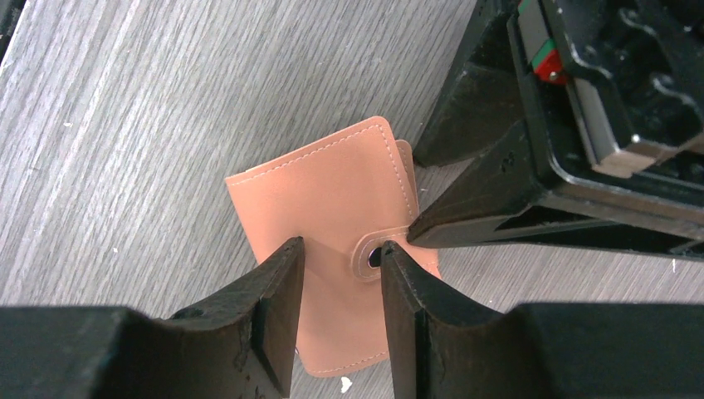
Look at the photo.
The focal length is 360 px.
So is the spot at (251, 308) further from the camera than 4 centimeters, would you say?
Yes
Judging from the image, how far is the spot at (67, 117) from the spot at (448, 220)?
~14.7 centimeters
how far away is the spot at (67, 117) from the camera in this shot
~13.6 centimeters
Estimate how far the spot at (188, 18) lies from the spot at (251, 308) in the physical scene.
~12.0 centimeters
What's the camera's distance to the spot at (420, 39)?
~16.4 centimeters
